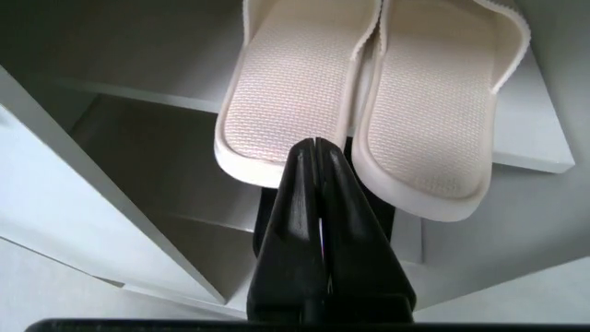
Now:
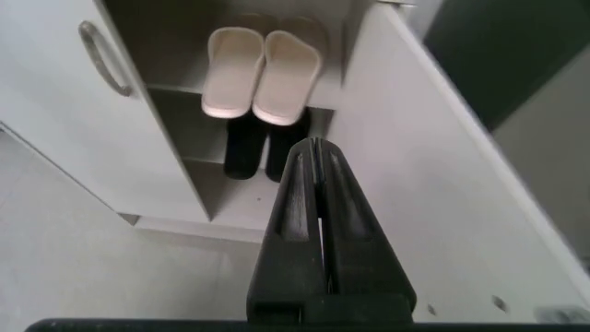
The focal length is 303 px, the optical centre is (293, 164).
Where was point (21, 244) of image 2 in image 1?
out of view
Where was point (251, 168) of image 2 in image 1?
hidden
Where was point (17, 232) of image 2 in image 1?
out of view
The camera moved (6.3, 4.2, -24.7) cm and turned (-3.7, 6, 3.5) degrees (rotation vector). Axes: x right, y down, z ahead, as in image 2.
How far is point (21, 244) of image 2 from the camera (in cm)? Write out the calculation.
Same point in image 1: out of view, so can't triangulate
Depth by eye ≈ 87.8 cm
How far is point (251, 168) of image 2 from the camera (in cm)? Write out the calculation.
Same point in image 1: hidden, so can't triangulate
Depth by eye ≈ 64.9 cm
